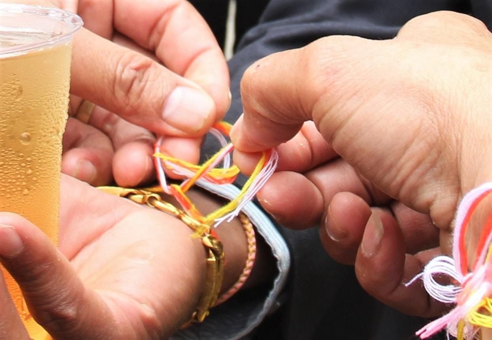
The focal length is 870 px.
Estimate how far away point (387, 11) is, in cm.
42.7
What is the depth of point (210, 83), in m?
0.38
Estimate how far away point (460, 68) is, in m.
0.26
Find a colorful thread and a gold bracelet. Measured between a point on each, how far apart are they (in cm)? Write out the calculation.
Colorful thread: pixel (212, 176), depth ~ 35.2 cm
Gold bracelet: pixel (199, 231), depth ~ 33.2 cm
Difference in the image plane ~ 2.1 cm
Depth difference = 35.2 - 33.2 = 2.0 cm
Total distance = sqrt(difference in the image plane**2 + depth difference**2) = sqrt(2.1**2 + 2.0**2) = 2.9 cm
